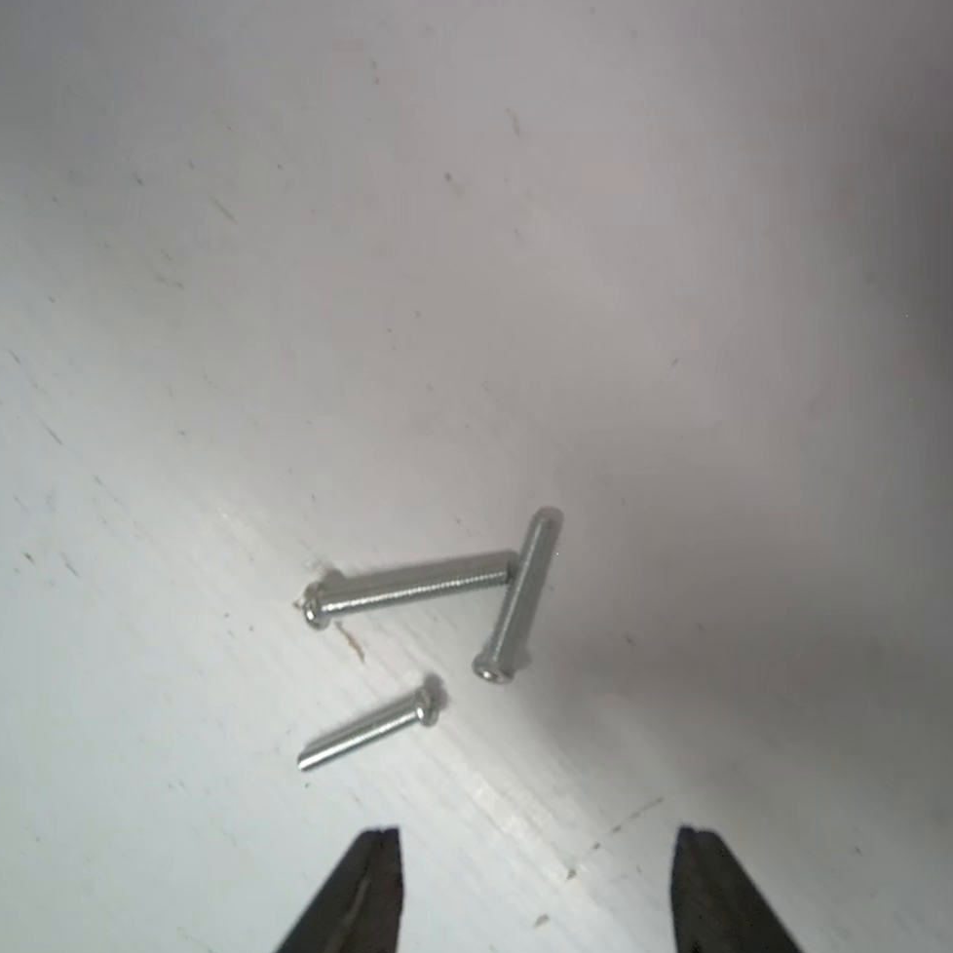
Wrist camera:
the screw at (418, 706) distance (gripper tips):
5.1 centimetres
